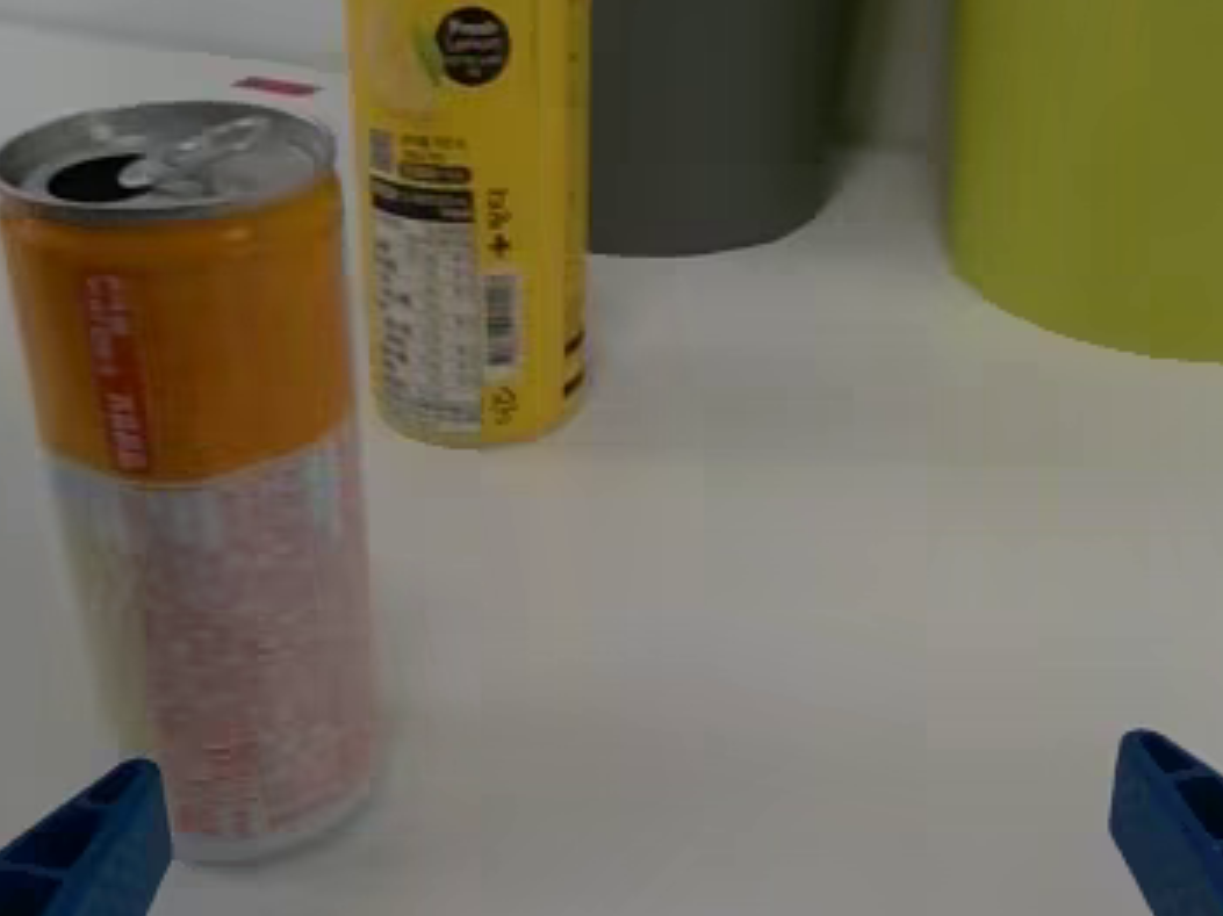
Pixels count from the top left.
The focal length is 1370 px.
Prompt: Tell me how far into the scene the bottle sits, measured from the camera. (Unit: cm) Return JSON.
Response: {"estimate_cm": 33.9}

Prompt: how far the bottle @ [468, 78] from the can @ [189, 458]
(Unit: cm) Return JSON.
Response: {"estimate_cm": 15.7}

Prompt: The can less wide than 10 cm? Return JSON.
Response: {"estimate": true}

Prompt: Quick question, how long is the can? (Unit: cm) Return JSON.
Response: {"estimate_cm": 13.7}

